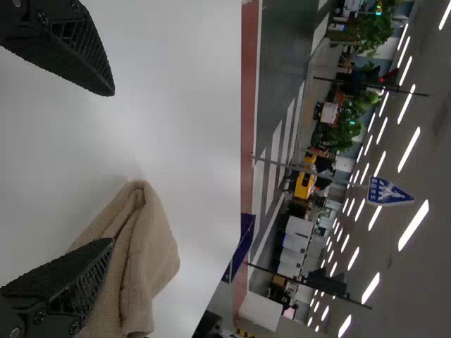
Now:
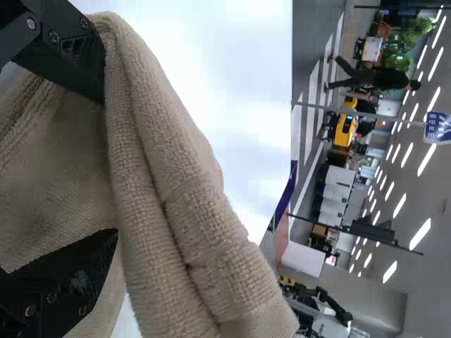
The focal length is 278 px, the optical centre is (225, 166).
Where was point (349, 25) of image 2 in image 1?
[308, 92]
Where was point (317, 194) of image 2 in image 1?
[277, 244]
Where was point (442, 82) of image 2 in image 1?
[387, 146]
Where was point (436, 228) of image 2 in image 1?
[384, 282]
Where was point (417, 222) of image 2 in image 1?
[368, 276]
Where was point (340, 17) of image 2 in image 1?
[301, 85]
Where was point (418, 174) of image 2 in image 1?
[369, 229]
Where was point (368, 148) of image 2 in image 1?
[326, 201]
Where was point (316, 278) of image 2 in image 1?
[272, 332]
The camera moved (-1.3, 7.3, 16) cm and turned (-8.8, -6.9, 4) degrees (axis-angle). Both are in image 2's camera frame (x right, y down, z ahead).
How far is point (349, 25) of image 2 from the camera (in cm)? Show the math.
Match in image 1: (308, 92)
Lens distortion: small
With the camera's turn undone = (308, 92) rotated by (8.8, 6.9, -4) degrees = (345, 32)
Disparity in y = 32 - 25 = 7 px, too small to triangulate
Depth by eye ≈ 600.7 cm
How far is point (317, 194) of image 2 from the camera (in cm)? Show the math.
Match in image 1: (277, 244)
Lens distortion: small
With the camera's turn undone = (277, 244) rotated by (8.8, 6.9, -4) degrees = (314, 196)
Disparity in x = 314 - 317 = -3 px, too small to triangulate
Depth by eye ≈ 867.7 cm
